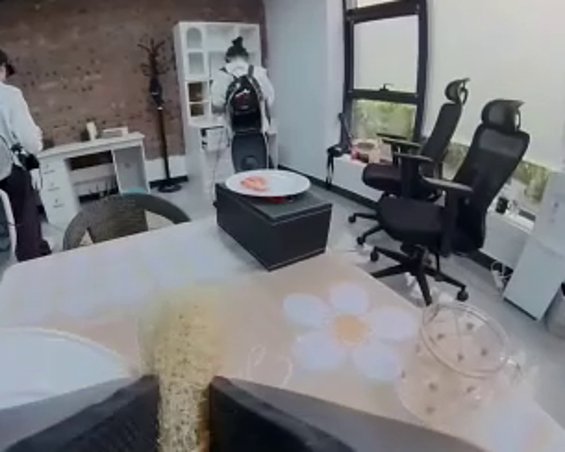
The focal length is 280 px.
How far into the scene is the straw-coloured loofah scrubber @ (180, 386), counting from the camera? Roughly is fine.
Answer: 9 cm.
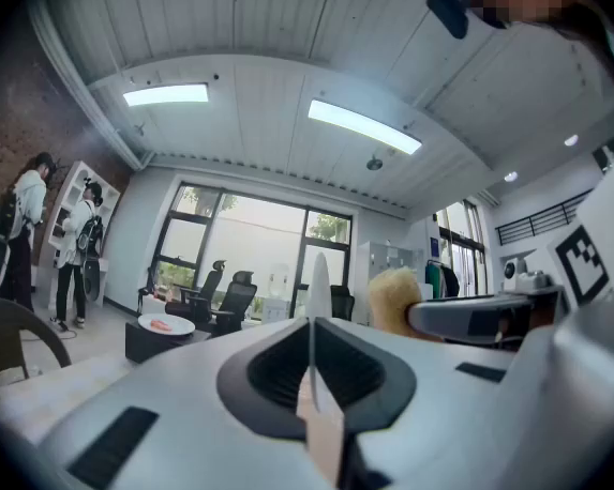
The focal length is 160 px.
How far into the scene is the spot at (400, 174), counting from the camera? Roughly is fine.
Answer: 220 cm.
